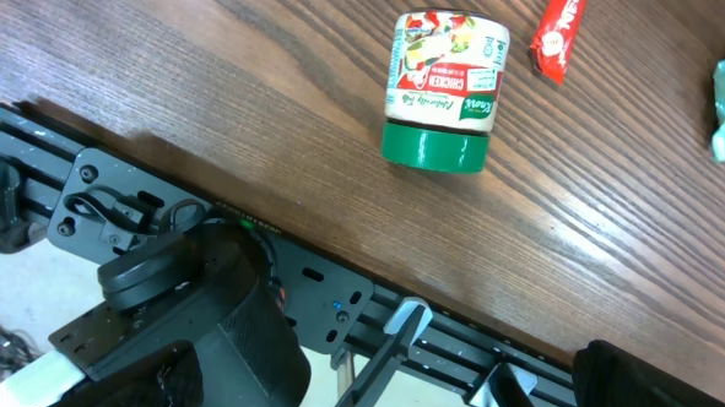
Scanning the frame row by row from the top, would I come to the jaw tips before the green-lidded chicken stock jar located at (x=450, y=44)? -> No.
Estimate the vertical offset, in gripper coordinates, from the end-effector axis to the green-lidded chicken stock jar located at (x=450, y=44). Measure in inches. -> Up: 2.5 inches.
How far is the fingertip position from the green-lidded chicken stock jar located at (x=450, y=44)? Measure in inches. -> About 6.7 inches.
